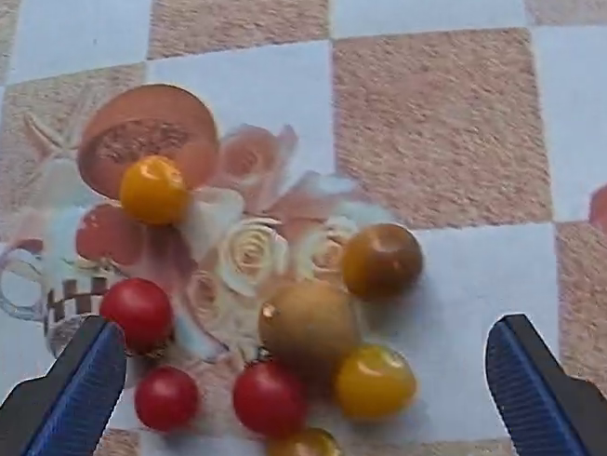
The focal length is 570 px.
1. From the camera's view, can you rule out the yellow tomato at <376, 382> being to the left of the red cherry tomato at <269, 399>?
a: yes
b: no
a
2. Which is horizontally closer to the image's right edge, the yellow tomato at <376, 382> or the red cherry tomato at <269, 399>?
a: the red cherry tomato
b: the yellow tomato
b
